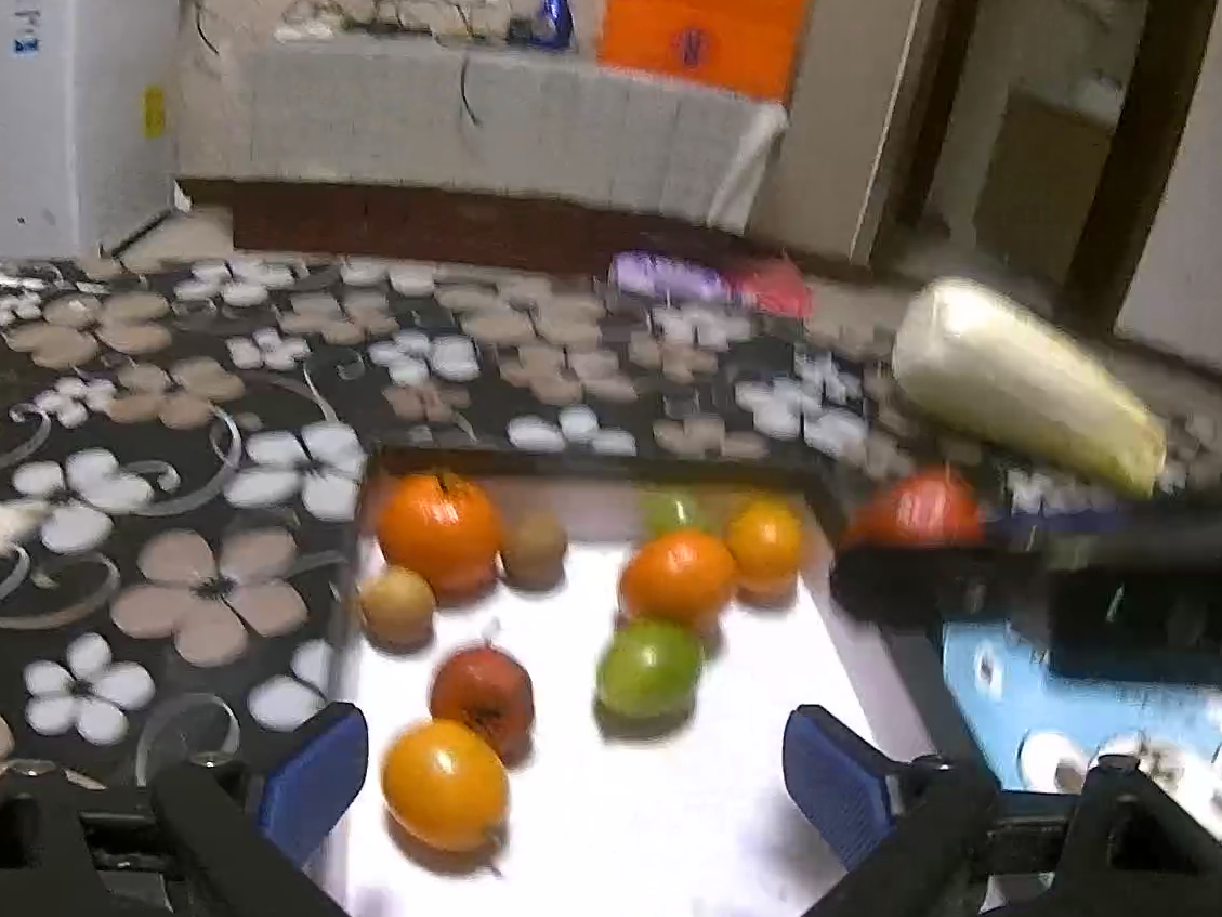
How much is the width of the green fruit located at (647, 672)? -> about 31 mm
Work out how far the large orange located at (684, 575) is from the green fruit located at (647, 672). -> about 38 mm
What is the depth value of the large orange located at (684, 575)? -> about 258 mm
